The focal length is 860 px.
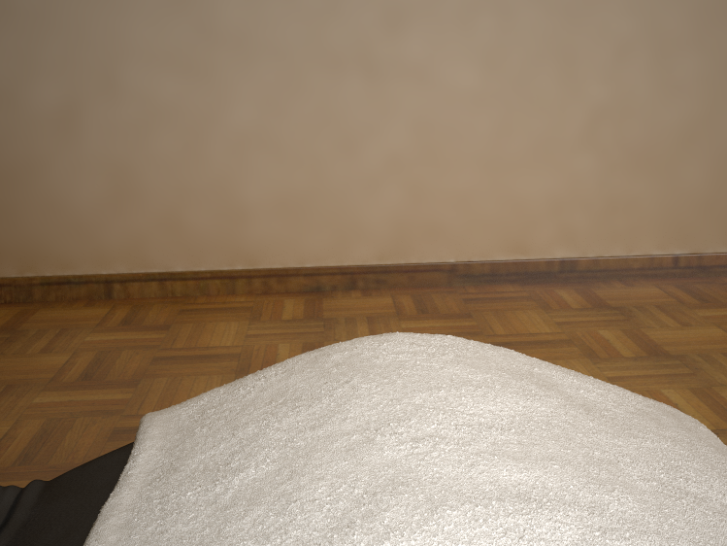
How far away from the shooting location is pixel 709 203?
11.2ft

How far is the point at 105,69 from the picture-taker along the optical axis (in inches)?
124

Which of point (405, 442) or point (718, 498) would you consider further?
point (718, 498)

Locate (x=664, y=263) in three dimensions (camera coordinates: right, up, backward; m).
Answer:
(1.22, 0.04, -3.46)

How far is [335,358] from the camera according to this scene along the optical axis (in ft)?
3.73

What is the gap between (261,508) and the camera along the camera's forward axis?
2.68 ft

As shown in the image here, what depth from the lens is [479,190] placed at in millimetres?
3352

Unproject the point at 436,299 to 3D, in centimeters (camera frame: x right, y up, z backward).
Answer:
(27, -10, -325)

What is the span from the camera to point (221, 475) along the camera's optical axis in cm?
92

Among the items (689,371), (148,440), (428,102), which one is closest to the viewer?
(148,440)

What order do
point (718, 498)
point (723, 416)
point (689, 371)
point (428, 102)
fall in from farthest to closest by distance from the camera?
1. point (428, 102)
2. point (689, 371)
3. point (723, 416)
4. point (718, 498)

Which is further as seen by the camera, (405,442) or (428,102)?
(428,102)

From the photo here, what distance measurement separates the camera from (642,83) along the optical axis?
329cm

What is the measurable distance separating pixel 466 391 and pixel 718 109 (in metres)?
2.79

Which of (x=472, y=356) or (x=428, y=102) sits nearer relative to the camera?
(x=472, y=356)

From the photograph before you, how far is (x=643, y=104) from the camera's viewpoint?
10.9 ft

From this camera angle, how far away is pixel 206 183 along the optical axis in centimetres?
328

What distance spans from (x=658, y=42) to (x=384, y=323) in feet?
5.08

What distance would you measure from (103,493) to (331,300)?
2208mm

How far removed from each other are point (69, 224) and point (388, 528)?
2.84m

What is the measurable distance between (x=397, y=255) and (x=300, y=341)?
2.41ft

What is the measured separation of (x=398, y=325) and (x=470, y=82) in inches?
39.6

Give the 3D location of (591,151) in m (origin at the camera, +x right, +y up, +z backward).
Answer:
(0.90, 0.48, -3.34)
